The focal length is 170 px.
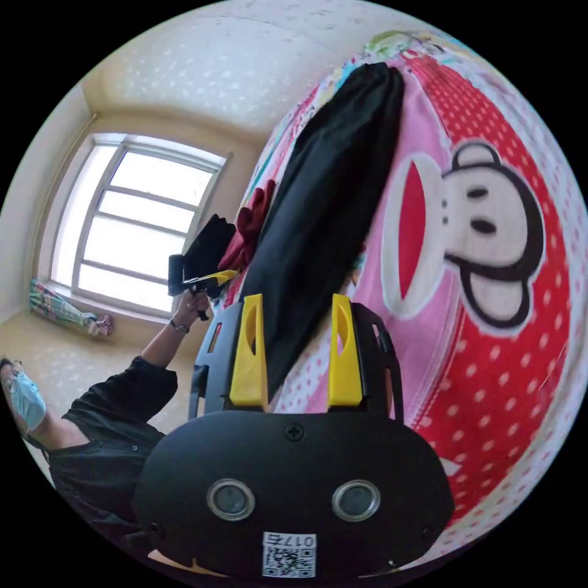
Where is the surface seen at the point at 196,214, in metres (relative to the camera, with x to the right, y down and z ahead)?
(-0.936, -0.818, 1.355)

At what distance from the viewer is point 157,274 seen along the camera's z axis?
4.281ft

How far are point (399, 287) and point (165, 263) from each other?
1821 millimetres

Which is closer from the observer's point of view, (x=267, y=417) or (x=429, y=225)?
(x=267, y=417)

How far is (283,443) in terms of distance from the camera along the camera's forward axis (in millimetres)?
41

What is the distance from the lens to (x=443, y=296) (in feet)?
0.339

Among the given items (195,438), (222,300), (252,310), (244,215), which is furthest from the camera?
(222,300)

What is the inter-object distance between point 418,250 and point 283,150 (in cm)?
77.2

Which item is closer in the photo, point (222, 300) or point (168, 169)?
point (222, 300)

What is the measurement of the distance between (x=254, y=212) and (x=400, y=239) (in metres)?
0.459

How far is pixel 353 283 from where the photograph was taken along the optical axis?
0.600ft

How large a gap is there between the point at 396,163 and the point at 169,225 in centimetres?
181.3

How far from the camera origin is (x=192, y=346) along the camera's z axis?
1491mm

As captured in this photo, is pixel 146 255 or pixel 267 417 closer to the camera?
pixel 267 417

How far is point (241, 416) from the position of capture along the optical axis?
48mm

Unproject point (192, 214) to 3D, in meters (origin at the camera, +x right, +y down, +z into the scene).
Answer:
(-0.989, -0.828, 1.357)

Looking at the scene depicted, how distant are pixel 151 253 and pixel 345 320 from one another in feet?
6.080

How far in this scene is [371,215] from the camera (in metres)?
0.174

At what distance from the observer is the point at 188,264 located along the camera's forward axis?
60.7 cm

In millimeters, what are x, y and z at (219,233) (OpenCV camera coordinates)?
(-332, -296, 675)

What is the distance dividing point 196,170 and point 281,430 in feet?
6.841

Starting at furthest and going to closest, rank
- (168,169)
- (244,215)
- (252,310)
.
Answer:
(168,169)
(244,215)
(252,310)

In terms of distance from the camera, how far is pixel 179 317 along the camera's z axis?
17.02 inches
